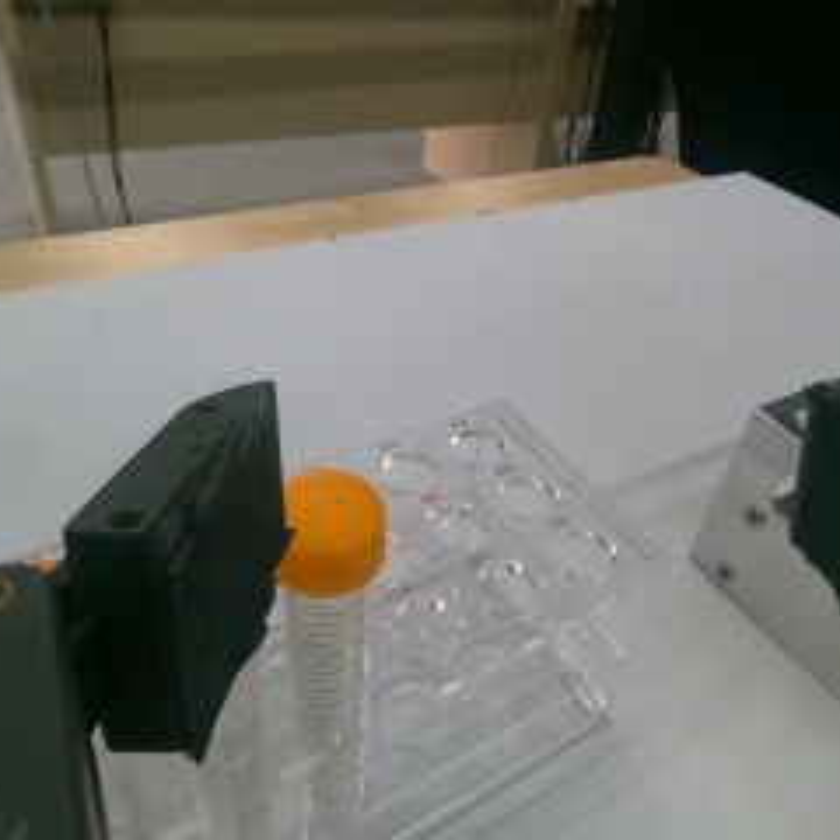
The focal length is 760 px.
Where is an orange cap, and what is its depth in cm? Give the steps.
Location: (330, 565)
Edges: (327, 597), (338, 472)
Size in the image = √((338 − 327)² + (597 − 472)²) = 125 px
Real size ≈ 2.2 cm
Depth = focal length × real size / size in the image = 760 × 2.2 / 125 = 13.4 cm
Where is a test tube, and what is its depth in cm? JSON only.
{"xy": [334, 509], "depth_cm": 12.9}
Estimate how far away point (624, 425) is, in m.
0.358
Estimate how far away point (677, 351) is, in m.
0.414
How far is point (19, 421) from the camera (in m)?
0.315
